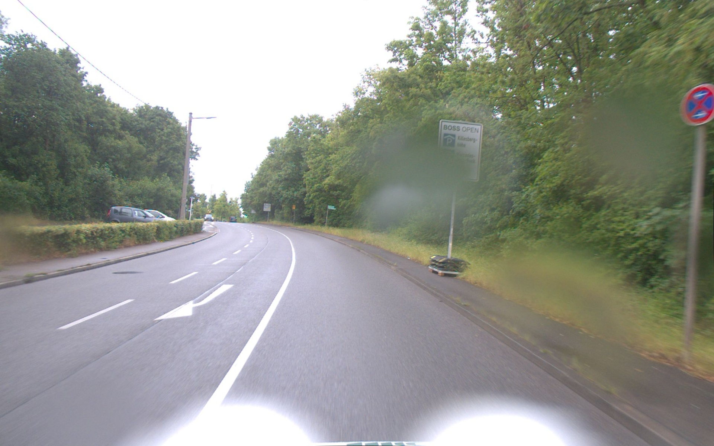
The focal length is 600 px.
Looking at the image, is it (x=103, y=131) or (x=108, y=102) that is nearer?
(x=103, y=131)

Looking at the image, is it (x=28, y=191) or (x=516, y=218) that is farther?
(x=28, y=191)

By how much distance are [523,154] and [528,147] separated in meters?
2.69

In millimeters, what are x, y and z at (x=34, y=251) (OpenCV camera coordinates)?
(-9579, 883, 17533)

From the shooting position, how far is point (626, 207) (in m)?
12.2

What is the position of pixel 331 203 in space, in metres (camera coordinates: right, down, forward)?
(-3.78, -1.78, 71.82)

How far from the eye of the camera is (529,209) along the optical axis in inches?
732

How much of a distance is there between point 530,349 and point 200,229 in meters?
43.7

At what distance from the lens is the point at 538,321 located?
891cm

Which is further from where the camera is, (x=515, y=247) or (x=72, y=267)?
(x=515, y=247)

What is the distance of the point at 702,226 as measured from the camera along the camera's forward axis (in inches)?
394

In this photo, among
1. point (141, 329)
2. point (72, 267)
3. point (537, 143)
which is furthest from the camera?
point (537, 143)

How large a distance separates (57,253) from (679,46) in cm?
1800

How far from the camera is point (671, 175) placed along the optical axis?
10881 millimetres

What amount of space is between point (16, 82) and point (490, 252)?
1816 inches

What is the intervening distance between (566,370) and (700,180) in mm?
5900

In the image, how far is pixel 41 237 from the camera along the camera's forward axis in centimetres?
1783

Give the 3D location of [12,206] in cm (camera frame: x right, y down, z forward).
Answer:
(-2489, -87, 4266)

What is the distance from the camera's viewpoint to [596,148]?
46.0 ft

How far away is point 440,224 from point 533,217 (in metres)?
12.2

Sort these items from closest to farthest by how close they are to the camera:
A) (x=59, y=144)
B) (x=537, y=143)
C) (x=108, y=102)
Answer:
(x=537, y=143)
(x=59, y=144)
(x=108, y=102)

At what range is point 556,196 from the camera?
16.1m

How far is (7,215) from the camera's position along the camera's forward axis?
4253 cm
